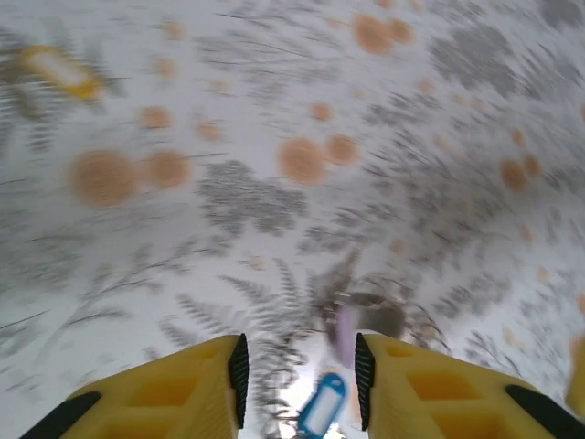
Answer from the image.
(1) Which way, left or right, should the yellow-gold key located at (60, 70) be dragged across the image to reach the lilac key located at (345, 329)?
Solution: right
(2) Should the gripper move to the right or to the left in order to pull away from the blue key located at (322, 405)?
Solution: left
(3) As seen in the frame, should the lilac key located at (345, 329) be carried up or down to reach the blue key located at (322, 405)?
Solution: down
